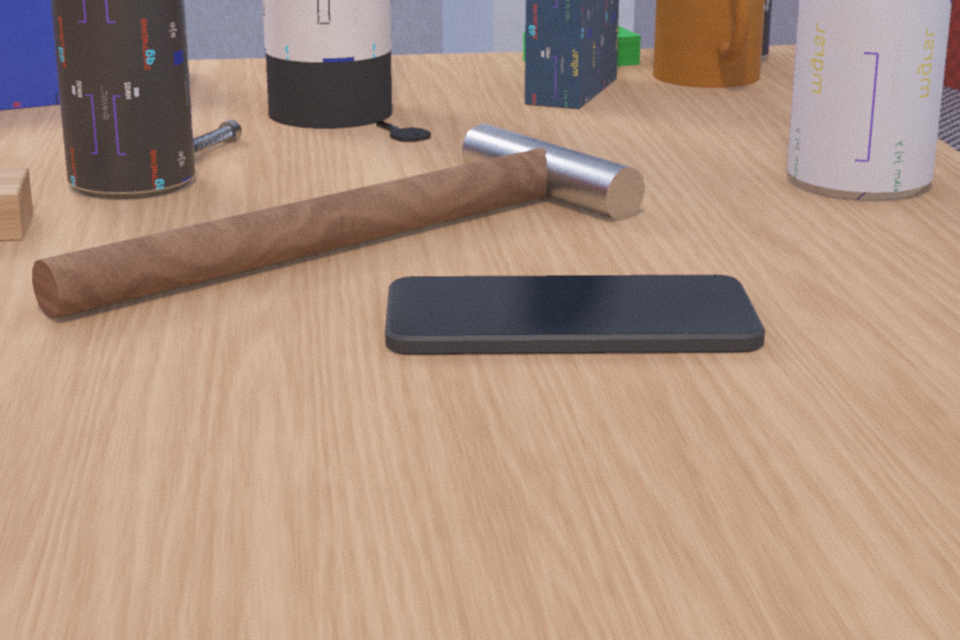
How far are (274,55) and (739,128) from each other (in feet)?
0.92

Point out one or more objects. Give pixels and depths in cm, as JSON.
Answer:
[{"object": "key", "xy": [405, 133], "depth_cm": 94.5}, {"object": "phone", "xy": [571, 315], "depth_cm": 65.6}]

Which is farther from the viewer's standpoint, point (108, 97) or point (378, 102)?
point (378, 102)

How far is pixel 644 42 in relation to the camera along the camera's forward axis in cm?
441.3

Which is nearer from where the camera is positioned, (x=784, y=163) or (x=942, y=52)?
(x=942, y=52)

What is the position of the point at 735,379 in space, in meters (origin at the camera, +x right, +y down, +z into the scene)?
(0.096, 0.022, 0.616)

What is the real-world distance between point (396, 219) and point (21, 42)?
0.36 metres

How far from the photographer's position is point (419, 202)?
0.77 m

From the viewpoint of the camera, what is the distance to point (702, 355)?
0.64 metres

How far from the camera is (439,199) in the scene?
0.78 m

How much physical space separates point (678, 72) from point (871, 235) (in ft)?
1.06

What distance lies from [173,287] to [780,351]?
25.7 cm

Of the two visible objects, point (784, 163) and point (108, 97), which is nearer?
point (108, 97)

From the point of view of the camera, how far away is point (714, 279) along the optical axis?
0.70m

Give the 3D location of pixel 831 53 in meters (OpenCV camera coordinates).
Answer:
(0.174, -0.132, 0.810)

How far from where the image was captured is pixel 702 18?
41.42 inches

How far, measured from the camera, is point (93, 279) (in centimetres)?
66.9

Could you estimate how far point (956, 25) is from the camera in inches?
191.98
